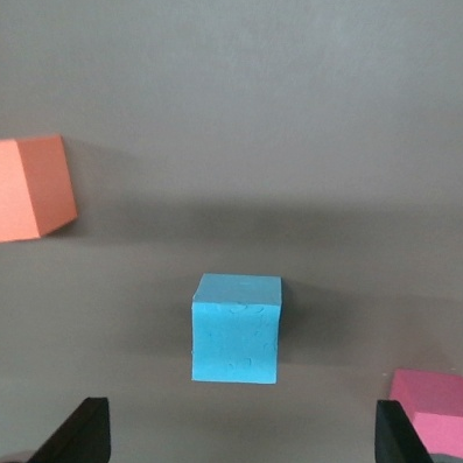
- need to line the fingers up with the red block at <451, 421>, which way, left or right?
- Right.
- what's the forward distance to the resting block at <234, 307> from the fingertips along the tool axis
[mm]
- 138 mm.
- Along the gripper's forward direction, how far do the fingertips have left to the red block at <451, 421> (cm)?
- 15.3 cm.
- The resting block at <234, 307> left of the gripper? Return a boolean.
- True
